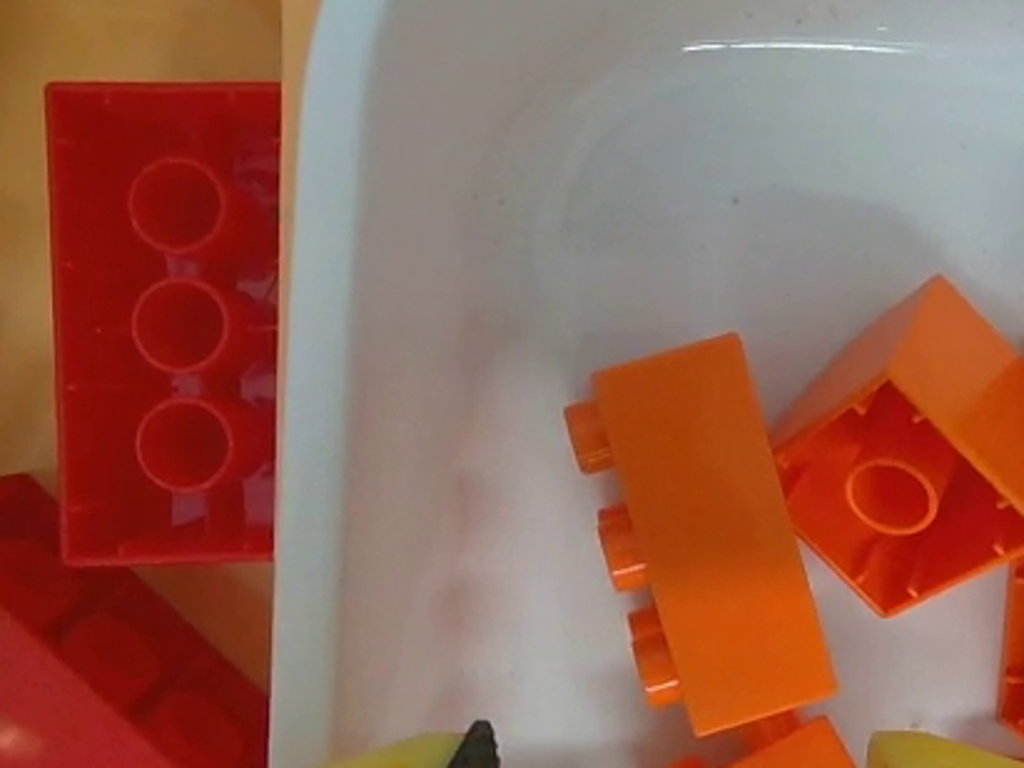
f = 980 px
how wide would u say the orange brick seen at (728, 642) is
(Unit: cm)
2.3 cm
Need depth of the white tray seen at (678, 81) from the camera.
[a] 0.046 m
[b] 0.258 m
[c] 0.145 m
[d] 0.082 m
[c]
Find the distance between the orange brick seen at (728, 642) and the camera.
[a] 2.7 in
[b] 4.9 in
[b]
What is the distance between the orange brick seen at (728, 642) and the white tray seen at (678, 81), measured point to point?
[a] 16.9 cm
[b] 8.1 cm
[b]
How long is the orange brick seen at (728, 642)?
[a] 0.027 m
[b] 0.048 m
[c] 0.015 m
[b]
